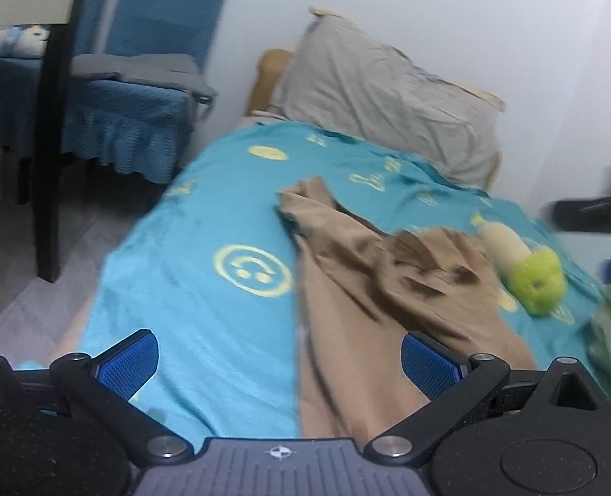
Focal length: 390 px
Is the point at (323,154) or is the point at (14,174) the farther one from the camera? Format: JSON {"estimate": "point at (14,174)"}
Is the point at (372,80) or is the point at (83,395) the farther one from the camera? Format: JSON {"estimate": "point at (372,80)"}
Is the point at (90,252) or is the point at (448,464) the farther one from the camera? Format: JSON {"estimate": "point at (90,252)"}
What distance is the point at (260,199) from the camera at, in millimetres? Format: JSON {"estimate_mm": 512}
